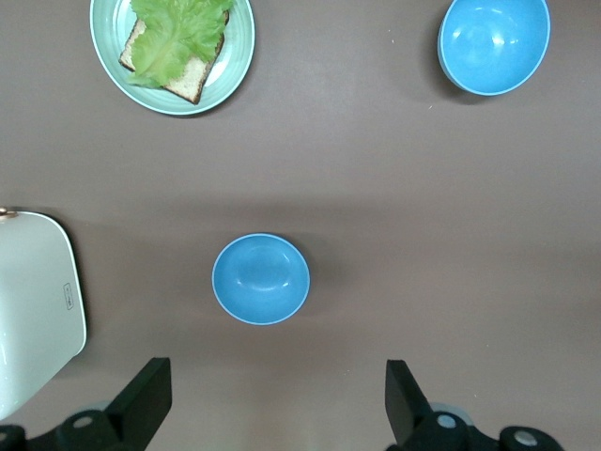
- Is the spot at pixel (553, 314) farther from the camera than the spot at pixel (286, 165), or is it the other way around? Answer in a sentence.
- Comparing the spot at pixel (553, 314) with the spot at pixel (286, 165), the object at greater depth is the spot at pixel (553, 314).
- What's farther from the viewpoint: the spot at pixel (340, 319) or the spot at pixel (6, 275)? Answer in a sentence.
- As for the spot at pixel (340, 319) and the spot at pixel (6, 275), the farther away is the spot at pixel (340, 319).
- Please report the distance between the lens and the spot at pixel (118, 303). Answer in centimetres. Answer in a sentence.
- In camera coordinates, the spot at pixel (118, 303) has a depth of 55.6 centimeters.
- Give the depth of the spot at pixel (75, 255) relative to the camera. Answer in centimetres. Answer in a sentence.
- The z-distance from the camera to the spot at pixel (75, 255) is 53.2 centimeters.
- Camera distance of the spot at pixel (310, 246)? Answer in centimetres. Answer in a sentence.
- From the lens, the spot at pixel (310, 246) is about 54.1 centimeters away.
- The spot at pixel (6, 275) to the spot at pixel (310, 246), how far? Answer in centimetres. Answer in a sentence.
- The vector from the spot at pixel (6, 275) to the spot at pixel (310, 246) has a length of 36.9 centimeters.
